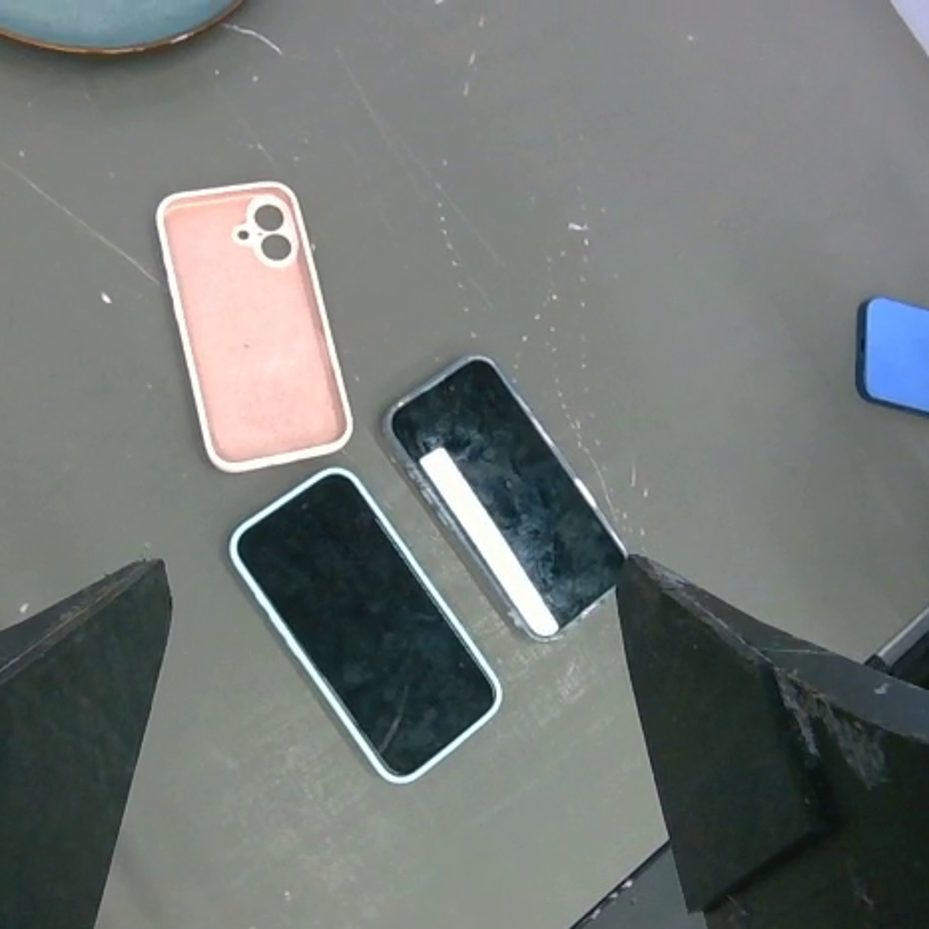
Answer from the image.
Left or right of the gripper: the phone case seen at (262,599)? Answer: left
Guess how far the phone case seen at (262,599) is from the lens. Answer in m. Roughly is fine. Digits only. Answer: 0.38
